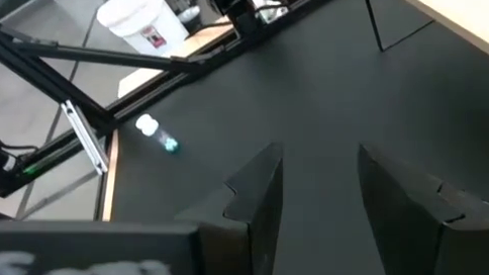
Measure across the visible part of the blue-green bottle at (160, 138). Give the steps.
Physical span ≈ 8.0 cm
Edges: (139, 117), (174, 152)
Span in the image = √((174 - 139)² + (152 - 117)²) = 49 px
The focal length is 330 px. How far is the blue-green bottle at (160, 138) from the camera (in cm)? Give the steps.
Depth = focal length × physical span / span in the image = 330 × 8.0 / 49 = 53.9 cm
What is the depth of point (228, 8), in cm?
61.2
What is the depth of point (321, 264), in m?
0.33
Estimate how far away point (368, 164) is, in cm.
9.4
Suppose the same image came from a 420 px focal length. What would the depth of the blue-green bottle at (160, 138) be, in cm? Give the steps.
Depth = focal length × physical span / span in the image = 420 × 8.0 / 49 = 68.6 cm
